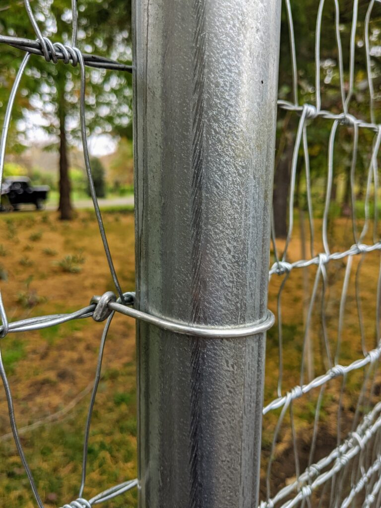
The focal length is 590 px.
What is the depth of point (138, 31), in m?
0.218
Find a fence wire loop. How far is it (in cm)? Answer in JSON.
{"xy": [103, 306], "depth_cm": 22.0}
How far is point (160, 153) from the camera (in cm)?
21.8
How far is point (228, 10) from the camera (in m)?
0.217
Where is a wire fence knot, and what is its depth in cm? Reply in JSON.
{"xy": [59, 52], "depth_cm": 21.7}
